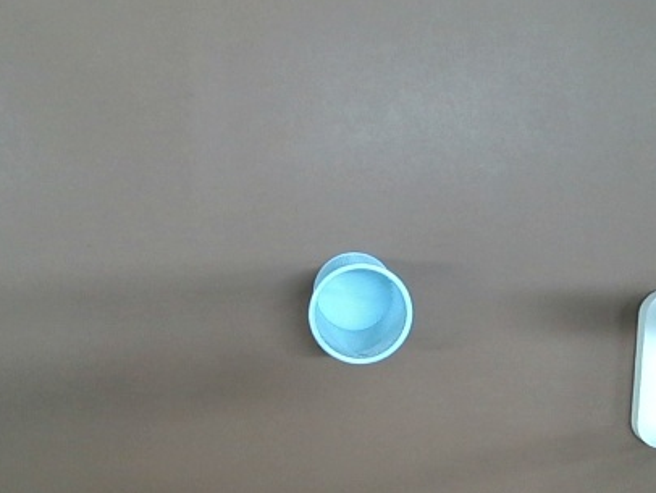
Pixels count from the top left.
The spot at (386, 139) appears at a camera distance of 62 cm.
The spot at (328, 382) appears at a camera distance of 65 cm.
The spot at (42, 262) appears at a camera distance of 63 cm.
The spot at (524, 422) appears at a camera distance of 65 cm.
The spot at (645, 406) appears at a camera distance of 64 cm.
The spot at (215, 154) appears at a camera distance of 62 cm.
